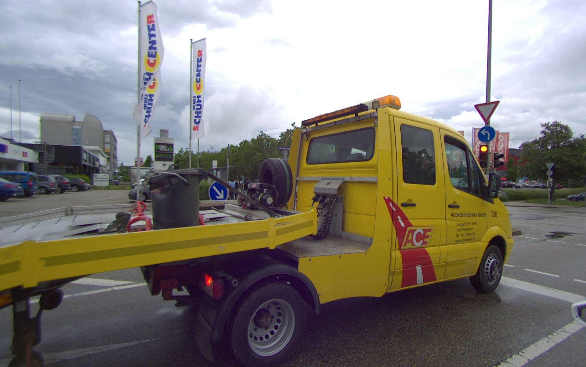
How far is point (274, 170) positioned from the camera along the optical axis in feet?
11.2

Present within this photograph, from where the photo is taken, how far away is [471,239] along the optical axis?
4.13 metres

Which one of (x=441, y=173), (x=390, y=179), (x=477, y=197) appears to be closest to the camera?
(x=390, y=179)

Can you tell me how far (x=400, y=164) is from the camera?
3.36 meters

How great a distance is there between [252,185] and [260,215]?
72 cm

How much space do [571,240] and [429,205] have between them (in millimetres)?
8822

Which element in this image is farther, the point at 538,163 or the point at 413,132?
the point at 538,163

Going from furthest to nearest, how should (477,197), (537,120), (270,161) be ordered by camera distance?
(537,120) → (477,197) → (270,161)

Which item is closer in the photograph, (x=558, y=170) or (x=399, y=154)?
(x=399, y=154)

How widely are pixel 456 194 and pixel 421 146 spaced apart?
89cm

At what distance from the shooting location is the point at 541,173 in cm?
3657

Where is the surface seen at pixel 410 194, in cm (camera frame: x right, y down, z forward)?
(129, 10, 336)

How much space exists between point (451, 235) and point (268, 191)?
238 centimetres

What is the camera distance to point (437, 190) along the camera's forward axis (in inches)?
142

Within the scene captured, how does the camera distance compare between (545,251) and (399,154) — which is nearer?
(399,154)

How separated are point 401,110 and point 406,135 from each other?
354 mm

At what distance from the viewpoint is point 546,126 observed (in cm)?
3773

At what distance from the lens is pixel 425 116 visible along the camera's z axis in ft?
12.1

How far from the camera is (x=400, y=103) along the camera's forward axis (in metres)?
3.30

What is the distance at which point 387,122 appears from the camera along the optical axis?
325 cm

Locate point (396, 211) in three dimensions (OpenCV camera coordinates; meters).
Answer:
(1.08, 0.26, 3.22)

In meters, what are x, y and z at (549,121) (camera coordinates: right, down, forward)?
(32.26, -7.85, 38.10)

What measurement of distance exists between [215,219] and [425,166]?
2496 mm
